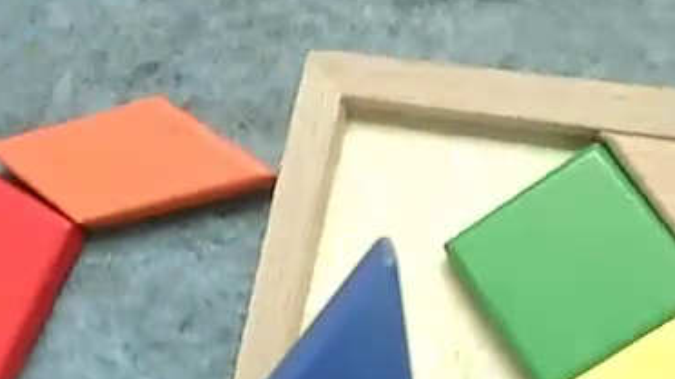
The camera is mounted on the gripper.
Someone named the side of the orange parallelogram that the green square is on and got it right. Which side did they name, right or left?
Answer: right
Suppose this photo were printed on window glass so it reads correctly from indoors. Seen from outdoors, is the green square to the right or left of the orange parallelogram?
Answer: left
